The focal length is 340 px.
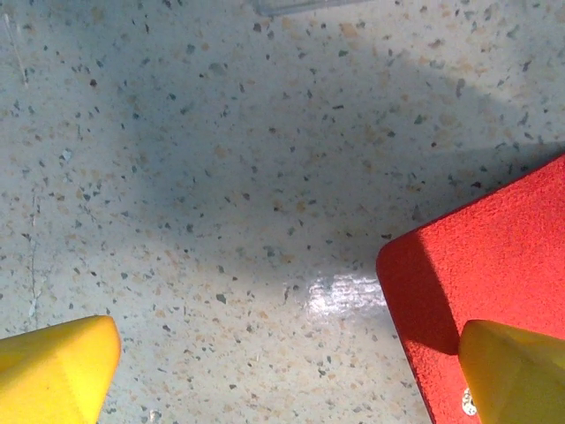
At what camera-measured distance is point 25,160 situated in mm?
124

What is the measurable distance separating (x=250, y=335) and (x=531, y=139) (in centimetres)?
11.3

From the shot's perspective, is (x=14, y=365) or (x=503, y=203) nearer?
(x=14, y=365)

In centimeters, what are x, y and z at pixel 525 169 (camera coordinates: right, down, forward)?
(7.2, -1.3, 10.1)

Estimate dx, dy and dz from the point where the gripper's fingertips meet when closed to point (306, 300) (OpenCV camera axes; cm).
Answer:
(0.7, -0.2, 3.0)

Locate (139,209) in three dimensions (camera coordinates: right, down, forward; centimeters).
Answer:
(-5.1, -0.1, 12.3)

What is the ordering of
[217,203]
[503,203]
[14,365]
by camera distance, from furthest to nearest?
[217,203] > [503,203] > [14,365]

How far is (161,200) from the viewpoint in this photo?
0.121 meters

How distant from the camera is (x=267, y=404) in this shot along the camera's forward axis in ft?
0.455

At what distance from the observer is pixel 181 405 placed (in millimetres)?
146

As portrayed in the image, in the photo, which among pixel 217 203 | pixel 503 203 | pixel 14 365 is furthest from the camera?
pixel 217 203

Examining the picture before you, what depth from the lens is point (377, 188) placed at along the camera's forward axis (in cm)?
10.9

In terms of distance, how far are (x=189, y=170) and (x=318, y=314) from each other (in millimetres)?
68

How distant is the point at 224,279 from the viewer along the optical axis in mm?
126

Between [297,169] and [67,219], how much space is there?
8.9 cm

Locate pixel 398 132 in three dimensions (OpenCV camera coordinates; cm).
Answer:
(3.5, -2.4, 10.3)

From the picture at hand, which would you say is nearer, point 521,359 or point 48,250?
point 521,359

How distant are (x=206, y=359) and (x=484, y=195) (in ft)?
0.379

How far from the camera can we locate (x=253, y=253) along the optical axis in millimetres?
121

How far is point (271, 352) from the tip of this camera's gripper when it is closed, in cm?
4.3

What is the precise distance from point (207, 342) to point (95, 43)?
0.368ft

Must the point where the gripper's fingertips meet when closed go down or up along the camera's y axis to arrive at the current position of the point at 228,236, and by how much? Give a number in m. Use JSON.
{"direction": "up", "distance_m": 0.026}

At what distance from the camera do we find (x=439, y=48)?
0.313 feet

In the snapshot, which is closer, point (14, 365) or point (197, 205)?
point (14, 365)

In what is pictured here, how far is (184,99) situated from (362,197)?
0.065 metres

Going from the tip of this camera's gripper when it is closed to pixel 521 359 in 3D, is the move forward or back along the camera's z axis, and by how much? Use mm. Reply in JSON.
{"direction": "back", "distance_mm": 23}

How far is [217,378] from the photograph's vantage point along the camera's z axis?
13.9 cm
